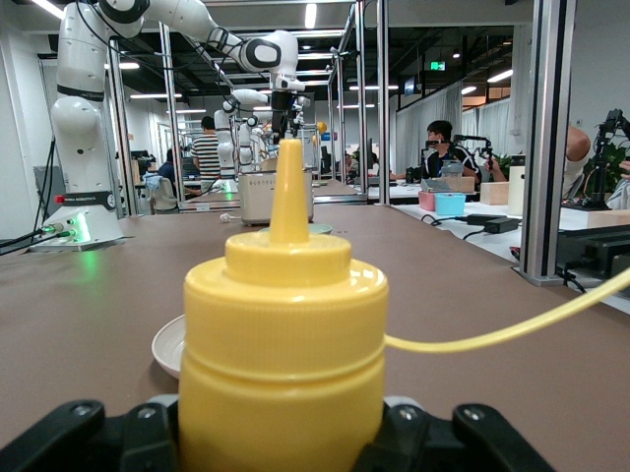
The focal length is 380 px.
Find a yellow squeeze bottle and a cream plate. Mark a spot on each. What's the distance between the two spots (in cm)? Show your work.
Yellow squeeze bottle: pixel (283, 364), depth ≈ 8.7 cm
Cream plate: pixel (167, 346), depth ≈ 39.6 cm
Gap across the image ≈ 17.1 cm
Depth gap = 39.6 - 8.7 = 30.9 cm
Total distance = sqrt(gap across the image^2 + depth gap^2) = sqrt(17.1^2 + 30.9^2) = 35.3 cm
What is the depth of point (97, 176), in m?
1.040
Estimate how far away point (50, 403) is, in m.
0.328
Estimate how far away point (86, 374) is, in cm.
37.4
